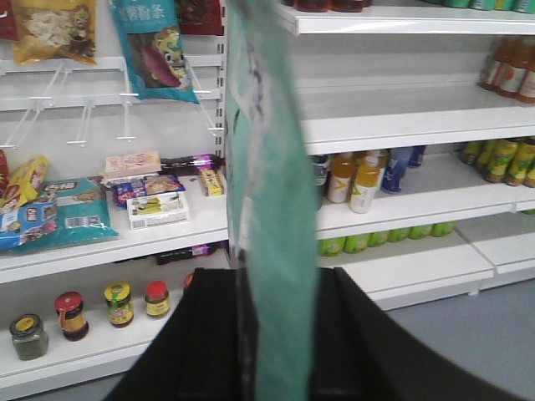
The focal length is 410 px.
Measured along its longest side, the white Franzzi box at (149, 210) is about 152 mm.
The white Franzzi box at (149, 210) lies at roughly 1078 mm from the camera.
